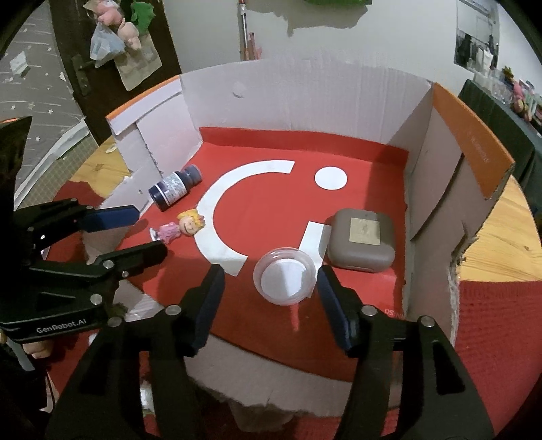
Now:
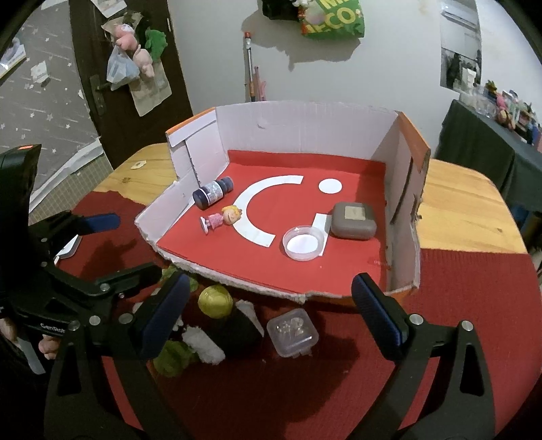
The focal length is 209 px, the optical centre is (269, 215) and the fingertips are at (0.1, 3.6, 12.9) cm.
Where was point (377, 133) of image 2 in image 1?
[400, 108]
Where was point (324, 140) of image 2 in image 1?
[324, 114]
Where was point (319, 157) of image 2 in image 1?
[317, 137]
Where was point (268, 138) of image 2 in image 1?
[249, 110]
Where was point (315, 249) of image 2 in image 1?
[302, 287]
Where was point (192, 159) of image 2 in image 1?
[149, 146]
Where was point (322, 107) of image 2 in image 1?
[320, 69]
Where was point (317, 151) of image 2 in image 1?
[314, 128]
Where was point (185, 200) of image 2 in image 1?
[143, 197]
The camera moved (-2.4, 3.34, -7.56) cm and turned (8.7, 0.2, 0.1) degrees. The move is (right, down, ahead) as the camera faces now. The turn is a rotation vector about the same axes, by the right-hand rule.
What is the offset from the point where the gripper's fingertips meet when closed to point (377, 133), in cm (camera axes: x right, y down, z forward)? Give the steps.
Match in image 1: (400, 108)
Lens distortion: too large to triangulate
Depth ≈ 23.0 cm
Right of the camera ≈ 14.2 cm
Down from the camera ≈ -10.7 cm
Offset = (right, down, depth) - fingertips = (14.2, -10.7, 23.0) - (0.1, 3.6, 12.9) = (14.1, -14.3, 10.1) cm
Between the fingers? no
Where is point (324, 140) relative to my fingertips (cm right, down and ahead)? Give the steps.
Match in image 1: (324, 114)
Lens distortion: too large to triangulate
Depth ≈ 27.3 cm
Right of the camera ≈ 7.8 cm
Down from the camera ≈ -10.6 cm
Offset = (right, down, depth) - fingertips = (7.8, -10.6, 27.3) - (0.1, 3.6, 12.9) = (7.7, -14.2, 14.4) cm
Between the fingers? no
